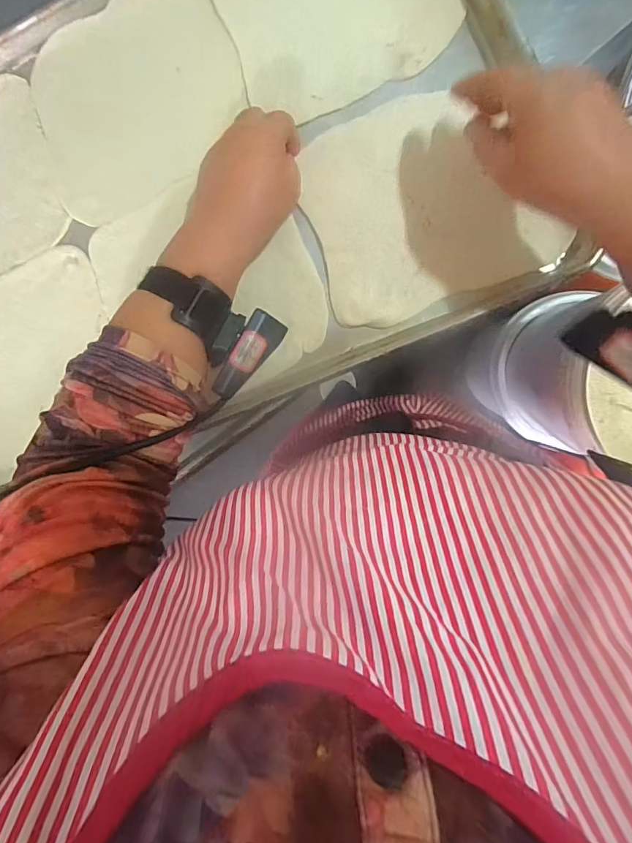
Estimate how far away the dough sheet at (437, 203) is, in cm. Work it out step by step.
Endpoints: (335, 319), (569, 231)
True size ≈ 20.9 cm
Size in the image = √((569 - 335)² + (319 - 231)²) = 250 px
Focal length ≈ 440 px
Depth = focal length × true size / size in the image = 440 × 20.9 / 250 = 36.8 cm
